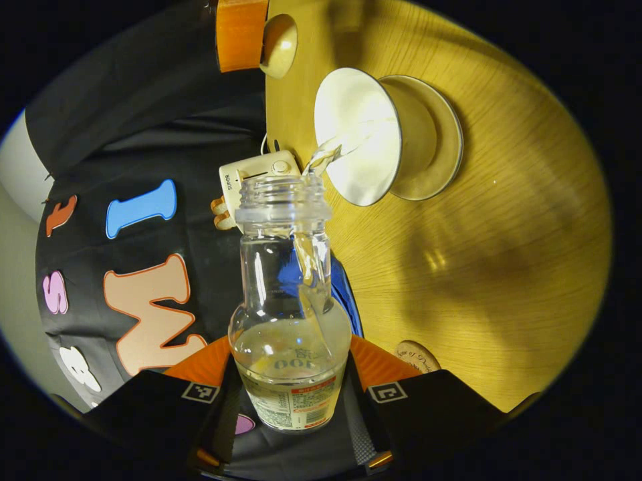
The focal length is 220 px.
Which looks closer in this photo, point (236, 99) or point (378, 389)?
point (378, 389)

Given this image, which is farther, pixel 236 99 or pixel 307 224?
pixel 236 99

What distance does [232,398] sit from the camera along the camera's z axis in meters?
0.067

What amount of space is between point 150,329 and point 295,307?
0.507m

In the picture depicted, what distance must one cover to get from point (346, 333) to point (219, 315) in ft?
1.427

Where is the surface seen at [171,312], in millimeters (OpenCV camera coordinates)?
(-340, 192, 380)

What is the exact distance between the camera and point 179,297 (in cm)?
40.3

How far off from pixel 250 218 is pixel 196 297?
17.98 inches

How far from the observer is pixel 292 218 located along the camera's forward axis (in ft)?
0.274

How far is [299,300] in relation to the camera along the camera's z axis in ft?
0.293

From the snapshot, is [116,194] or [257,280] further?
[116,194]

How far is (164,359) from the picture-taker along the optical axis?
1.089 ft

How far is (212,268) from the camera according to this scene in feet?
1.520

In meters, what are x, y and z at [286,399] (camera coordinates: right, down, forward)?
(-0.014, 0.091, 0.079)

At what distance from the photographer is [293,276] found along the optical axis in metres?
0.088

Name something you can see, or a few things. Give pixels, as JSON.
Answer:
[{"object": "water bottle", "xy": [288, 314]}, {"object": "white teacup", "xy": [357, 137]}, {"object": "round coaster", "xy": [416, 355]}]

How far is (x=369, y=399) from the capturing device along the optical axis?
6.2 cm

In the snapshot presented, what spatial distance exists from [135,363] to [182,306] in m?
0.250
